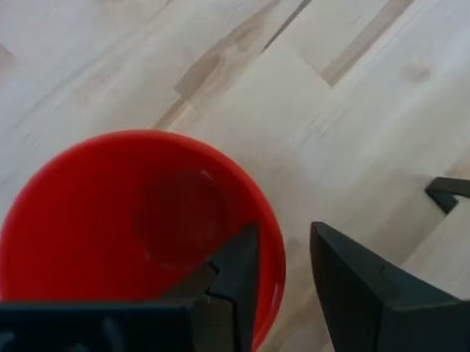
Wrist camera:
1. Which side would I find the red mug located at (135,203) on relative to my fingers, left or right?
In this image, the red mug located at (135,203) sits on the gripper's left.
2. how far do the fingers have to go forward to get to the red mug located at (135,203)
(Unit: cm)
The approach depth from the fingertips to the red mug located at (135,203) is about 4.5 centimetres.
